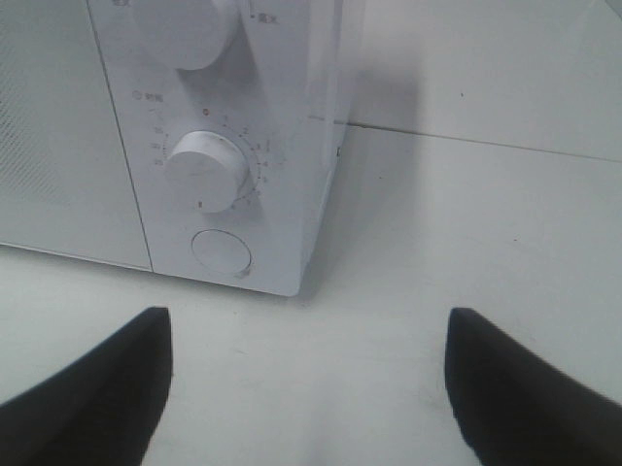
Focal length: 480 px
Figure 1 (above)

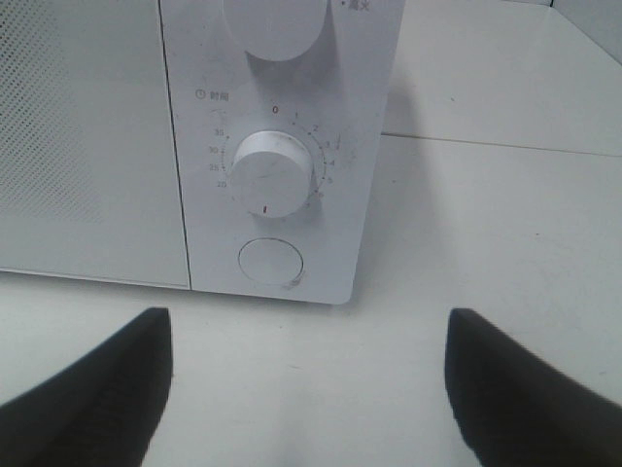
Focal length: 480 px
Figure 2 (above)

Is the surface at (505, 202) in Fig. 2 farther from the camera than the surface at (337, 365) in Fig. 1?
yes

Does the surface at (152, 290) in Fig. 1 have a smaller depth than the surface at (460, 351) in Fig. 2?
no

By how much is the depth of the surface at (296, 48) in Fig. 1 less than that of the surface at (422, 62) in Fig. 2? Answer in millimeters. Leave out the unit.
470

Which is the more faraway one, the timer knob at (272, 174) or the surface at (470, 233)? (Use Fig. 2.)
surface at (470, 233)

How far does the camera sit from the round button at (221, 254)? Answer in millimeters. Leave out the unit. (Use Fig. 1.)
283

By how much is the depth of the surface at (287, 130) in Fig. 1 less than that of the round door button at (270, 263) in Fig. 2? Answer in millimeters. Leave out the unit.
45

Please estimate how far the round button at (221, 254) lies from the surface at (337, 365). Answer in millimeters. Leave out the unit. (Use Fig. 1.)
92

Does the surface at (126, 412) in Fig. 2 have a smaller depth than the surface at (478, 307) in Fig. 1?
yes

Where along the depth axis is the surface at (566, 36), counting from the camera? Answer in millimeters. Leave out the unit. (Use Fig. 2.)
827

